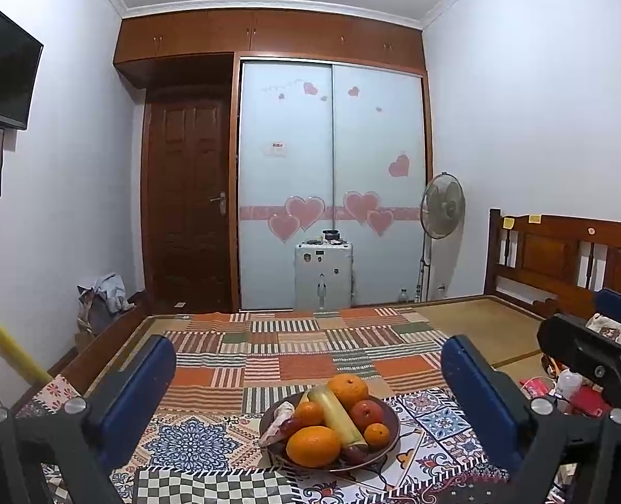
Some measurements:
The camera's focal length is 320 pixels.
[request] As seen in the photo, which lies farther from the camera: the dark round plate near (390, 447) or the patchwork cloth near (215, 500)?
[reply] the dark round plate
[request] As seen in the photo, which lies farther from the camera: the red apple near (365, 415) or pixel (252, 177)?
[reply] pixel (252, 177)
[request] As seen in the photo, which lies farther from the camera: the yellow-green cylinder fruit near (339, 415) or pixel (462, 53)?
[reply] pixel (462, 53)
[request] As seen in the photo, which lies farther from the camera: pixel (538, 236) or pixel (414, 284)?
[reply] pixel (414, 284)
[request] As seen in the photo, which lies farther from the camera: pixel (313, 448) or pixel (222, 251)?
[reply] pixel (222, 251)
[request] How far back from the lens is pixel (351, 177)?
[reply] 2.31m
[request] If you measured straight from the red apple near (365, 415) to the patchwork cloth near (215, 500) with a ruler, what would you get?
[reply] 0.22m
